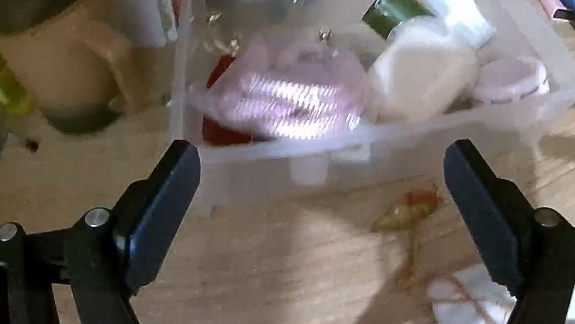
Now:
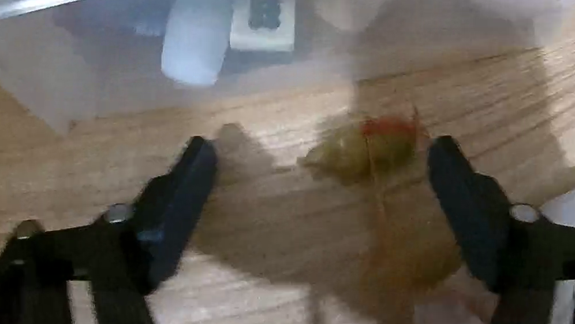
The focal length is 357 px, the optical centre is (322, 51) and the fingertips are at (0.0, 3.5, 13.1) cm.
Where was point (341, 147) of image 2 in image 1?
[396, 214]
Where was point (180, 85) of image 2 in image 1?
[300, 186]
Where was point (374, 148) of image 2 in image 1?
[414, 212]
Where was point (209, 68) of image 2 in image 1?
[320, 177]
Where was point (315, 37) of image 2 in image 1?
[381, 154]
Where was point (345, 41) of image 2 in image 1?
[399, 154]
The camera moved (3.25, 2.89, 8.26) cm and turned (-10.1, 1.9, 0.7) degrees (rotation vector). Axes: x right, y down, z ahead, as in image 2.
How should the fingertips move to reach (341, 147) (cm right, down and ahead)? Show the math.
Match in image 1: (396, 214)
Lens distortion: too large to triangulate
Depth ≈ 12.0 cm
Right of the camera = (x − centre x) × depth ÷ focal length = (341 − 322) × 12.0 ÷ 357 = 0.6 cm
Down from the camera = (y − centre y) × depth ÷ focal length = (147 − 51) × 12.0 ÷ 357 = 3.2 cm
From the fingertips = (right, down, depth) − fingertips = (0.6, 3.2, 12.0) − (0.0, 3.5, 13.1) = (0.6, -0.3, -1.1) cm
Between the fingers? yes
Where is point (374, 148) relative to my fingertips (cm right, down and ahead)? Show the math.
Match in image 1: (414, 212)
Lens distortion: too large to triangulate
Depth ≈ 12.3 cm
Right of the camera ≈ 1.9 cm
Down from the camera ≈ 3.5 cm
From the fingertips = (right, down, depth) − fingertips = (1.9, 3.5, 12.3) − (0.0, 3.5, 13.1) = (1.9, 0.0, -0.8) cm
Between the fingers? yes
